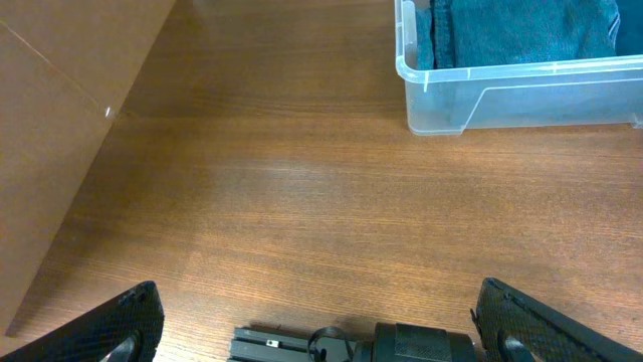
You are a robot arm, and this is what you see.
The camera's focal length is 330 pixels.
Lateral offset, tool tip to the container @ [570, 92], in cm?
27.1 cm to the right

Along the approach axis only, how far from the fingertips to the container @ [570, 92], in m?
Roughly 0.291 m

